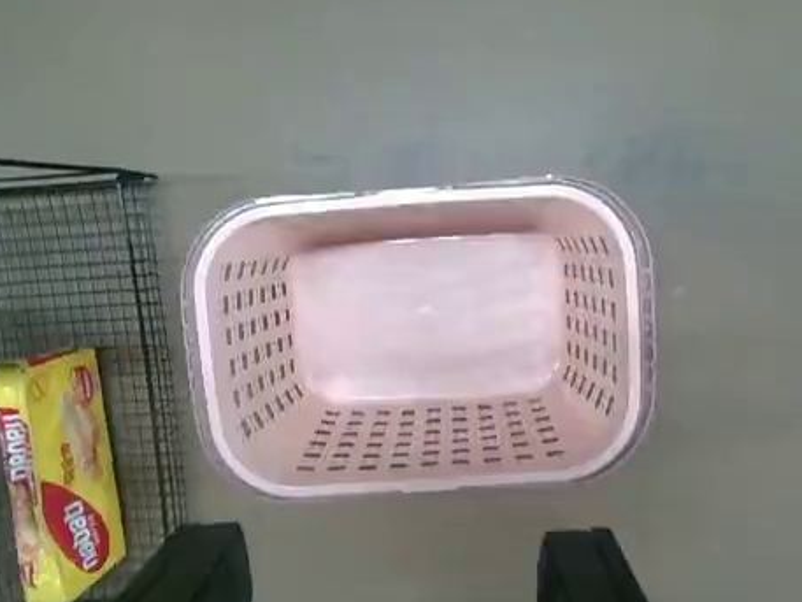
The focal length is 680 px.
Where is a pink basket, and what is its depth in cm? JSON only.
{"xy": [420, 341], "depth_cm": 60.3}
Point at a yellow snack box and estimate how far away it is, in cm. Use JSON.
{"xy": [58, 469], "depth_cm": 55.5}
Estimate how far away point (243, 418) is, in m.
0.48
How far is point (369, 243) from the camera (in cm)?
59.2
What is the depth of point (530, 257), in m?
0.59
